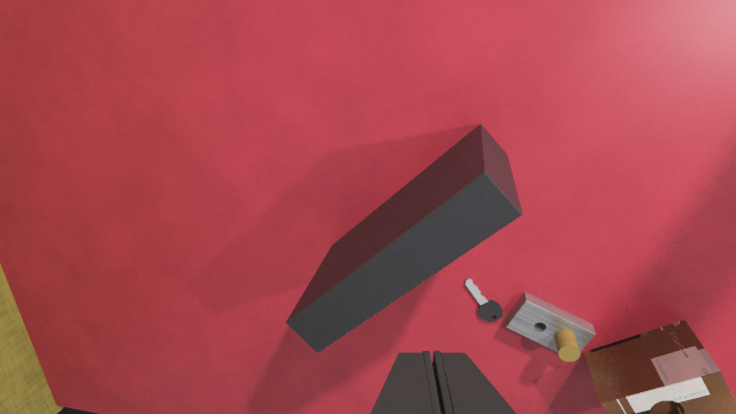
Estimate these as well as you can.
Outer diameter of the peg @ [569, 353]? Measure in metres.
0.016
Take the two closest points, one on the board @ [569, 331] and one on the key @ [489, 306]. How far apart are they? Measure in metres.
0.005
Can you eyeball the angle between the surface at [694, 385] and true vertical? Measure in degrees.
89
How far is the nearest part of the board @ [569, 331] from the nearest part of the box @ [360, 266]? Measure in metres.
0.108
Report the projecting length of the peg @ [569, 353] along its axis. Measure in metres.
0.021
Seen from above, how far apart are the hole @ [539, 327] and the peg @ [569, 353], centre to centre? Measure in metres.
0.022
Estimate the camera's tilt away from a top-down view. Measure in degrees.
26
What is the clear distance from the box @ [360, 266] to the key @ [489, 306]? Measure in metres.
0.068
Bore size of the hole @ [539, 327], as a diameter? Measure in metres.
0.010
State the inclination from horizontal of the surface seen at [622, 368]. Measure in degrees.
90
